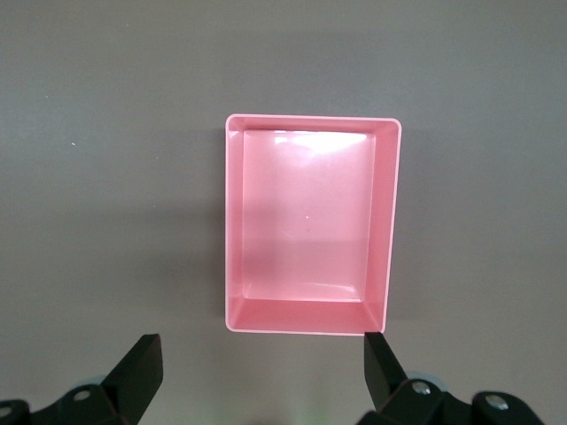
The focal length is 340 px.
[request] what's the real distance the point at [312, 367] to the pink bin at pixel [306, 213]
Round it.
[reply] 11 in
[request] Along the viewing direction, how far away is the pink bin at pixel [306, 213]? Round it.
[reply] 23 in
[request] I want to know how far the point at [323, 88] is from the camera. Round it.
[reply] 22 in
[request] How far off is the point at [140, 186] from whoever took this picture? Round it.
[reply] 23 in
